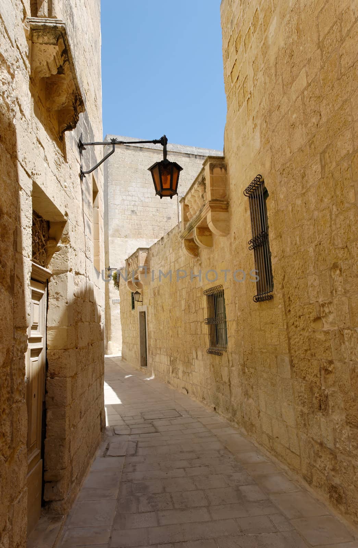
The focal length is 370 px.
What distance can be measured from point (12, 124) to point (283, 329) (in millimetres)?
2818

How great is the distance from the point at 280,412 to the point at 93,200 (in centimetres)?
342

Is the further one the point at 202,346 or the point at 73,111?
the point at 202,346

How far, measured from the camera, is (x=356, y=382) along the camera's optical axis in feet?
7.80

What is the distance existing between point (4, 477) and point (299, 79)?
3.30m

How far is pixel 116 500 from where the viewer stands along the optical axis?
116 inches

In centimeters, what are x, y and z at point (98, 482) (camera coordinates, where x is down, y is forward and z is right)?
(184, 330, -71)

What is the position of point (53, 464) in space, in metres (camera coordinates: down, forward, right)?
(1.33, 2.62, -0.88)

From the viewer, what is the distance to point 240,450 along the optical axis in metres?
4.02

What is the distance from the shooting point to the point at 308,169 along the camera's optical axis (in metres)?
2.93

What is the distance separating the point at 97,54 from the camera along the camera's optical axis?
5180mm

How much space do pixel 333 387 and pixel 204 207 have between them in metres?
3.42

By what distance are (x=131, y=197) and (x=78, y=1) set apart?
14.1 metres

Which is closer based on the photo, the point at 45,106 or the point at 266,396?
the point at 45,106

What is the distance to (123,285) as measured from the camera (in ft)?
47.4

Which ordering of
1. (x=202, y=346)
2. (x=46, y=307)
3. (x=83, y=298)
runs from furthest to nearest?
1. (x=202, y=346)
2. (x=83, y=298)
3. (x=46, y=307)

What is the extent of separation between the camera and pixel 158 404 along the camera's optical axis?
657cm

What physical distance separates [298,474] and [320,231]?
207cm

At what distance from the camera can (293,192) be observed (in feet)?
10.6

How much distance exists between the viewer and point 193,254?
22.3ft

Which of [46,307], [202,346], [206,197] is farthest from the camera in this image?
[202,346]

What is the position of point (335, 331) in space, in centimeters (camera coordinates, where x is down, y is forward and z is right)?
(41, 263, 110)

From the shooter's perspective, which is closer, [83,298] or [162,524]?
[162,524]
